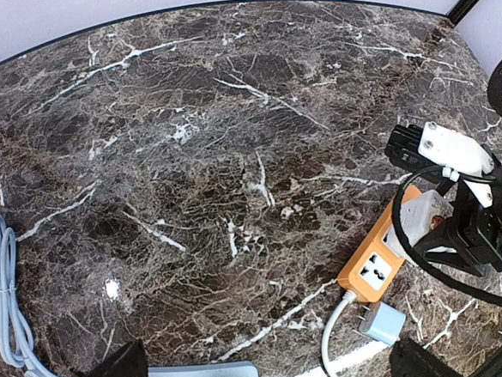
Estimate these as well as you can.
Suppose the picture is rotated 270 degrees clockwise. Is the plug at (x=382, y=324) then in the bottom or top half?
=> top
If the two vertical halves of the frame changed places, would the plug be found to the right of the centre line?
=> no
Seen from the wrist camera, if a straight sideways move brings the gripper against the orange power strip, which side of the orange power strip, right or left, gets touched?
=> left
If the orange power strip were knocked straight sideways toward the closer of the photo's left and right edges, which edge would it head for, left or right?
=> right
